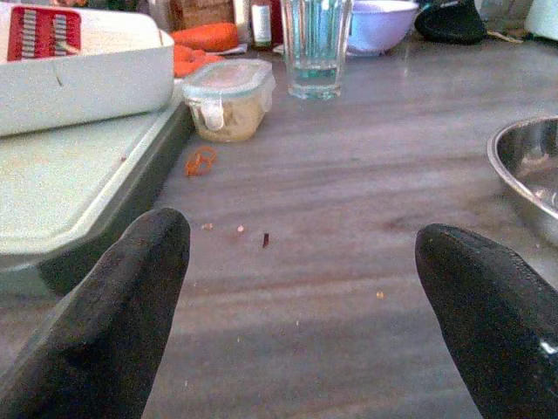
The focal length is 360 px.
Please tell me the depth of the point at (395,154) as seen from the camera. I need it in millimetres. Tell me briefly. Looks like 262 mm.
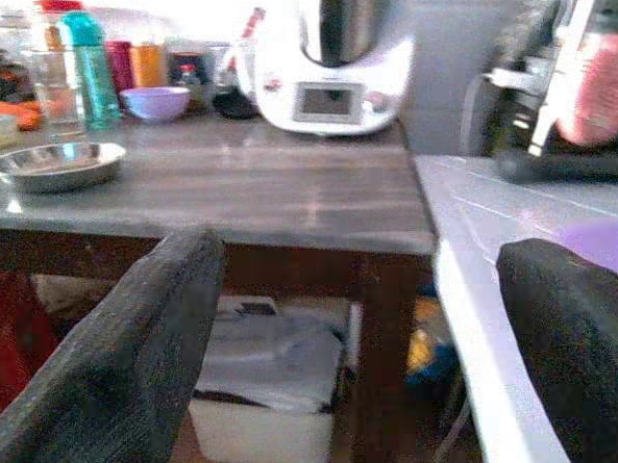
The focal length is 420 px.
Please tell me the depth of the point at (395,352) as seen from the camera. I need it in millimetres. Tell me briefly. Looks like 473 mm.
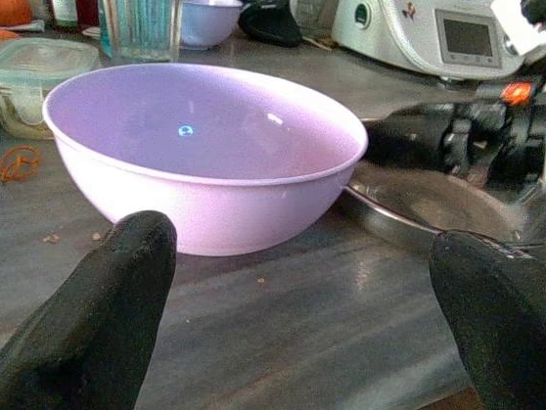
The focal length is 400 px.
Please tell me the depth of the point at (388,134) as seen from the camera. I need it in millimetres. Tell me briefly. Looks like 259 mm.
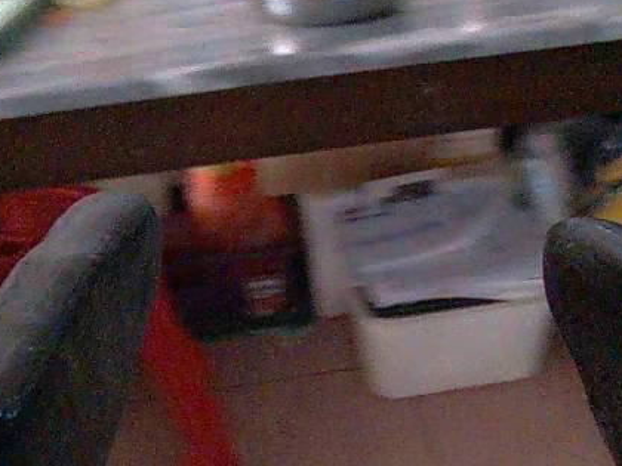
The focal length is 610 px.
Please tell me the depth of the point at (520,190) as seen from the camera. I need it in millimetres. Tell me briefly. Looks like 1073 mm.
